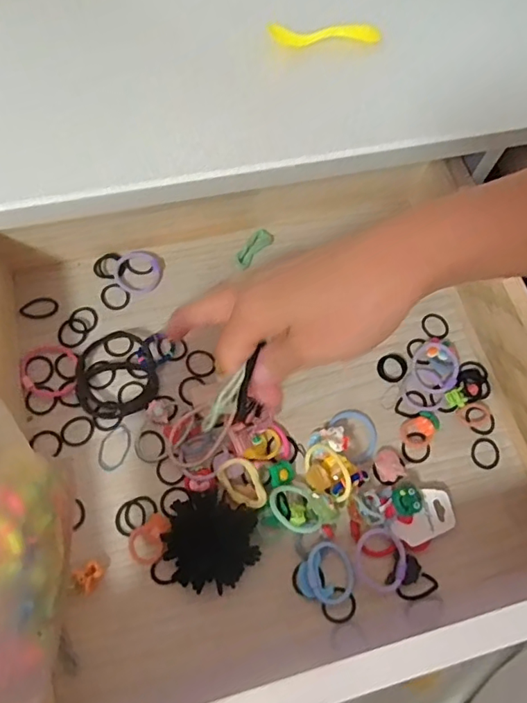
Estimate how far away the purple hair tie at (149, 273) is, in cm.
38.3
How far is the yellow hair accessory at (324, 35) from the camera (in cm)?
33.3
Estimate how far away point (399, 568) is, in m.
0.312
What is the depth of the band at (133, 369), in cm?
35.0
